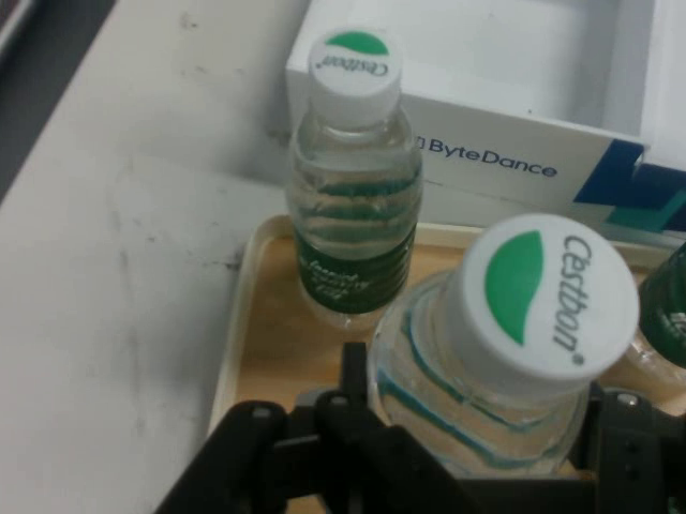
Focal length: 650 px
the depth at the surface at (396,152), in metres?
Estimated at 0.237 m.

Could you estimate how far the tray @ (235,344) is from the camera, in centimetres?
Somewhere near 34.3 cm.

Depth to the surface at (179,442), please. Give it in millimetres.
333 mm or so.

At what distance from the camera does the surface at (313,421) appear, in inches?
Looks like 5.3 in.

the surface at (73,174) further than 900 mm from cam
No

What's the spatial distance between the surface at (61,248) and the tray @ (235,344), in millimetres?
Just about 124 mm.

